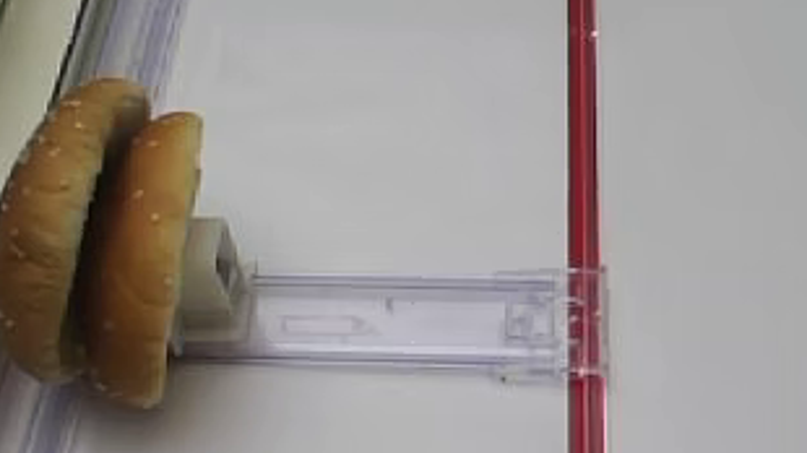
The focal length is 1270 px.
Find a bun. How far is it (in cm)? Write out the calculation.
Location: (37, 225)
Endpoints: (19, 366), (92, 81)
Apparent size = √((92 - 19)² + (366 - 81)²) = 294 px
Physical size ≈ 8.1 cm
Depth = focal length × physical size / apparent size = 1270 × 8.1 / 294 = 35.0 cm
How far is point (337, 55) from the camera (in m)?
0.476
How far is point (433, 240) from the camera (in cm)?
41.6
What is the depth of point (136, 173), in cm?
34.2
